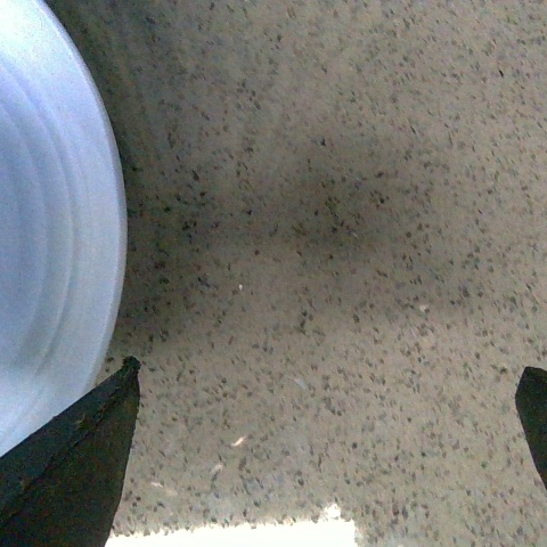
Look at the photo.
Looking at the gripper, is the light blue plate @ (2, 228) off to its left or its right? My answer: left.
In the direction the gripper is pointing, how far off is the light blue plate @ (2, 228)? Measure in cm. 5.8 cm more.
